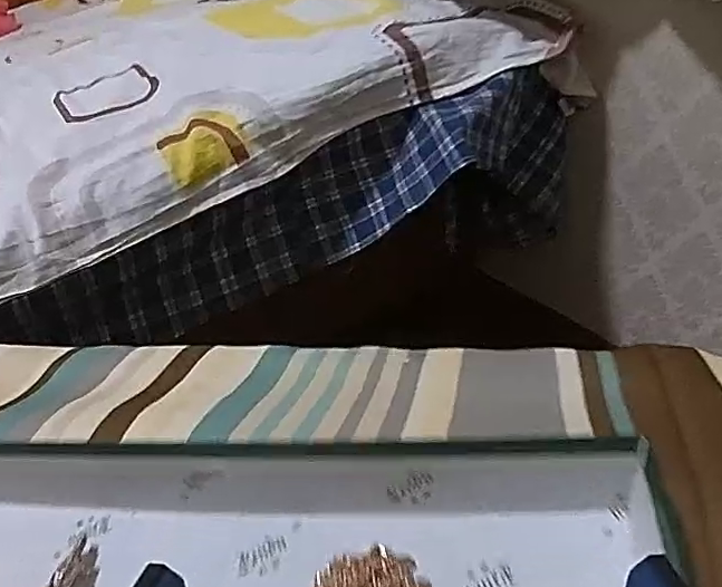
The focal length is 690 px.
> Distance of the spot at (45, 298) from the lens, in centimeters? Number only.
54.5
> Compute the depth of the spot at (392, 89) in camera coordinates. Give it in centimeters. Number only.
67.1
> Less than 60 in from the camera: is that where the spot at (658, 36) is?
Yes.
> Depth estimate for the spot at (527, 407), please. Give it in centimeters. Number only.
27.8
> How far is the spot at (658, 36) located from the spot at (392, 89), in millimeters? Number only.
302
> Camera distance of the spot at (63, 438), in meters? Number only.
0.276
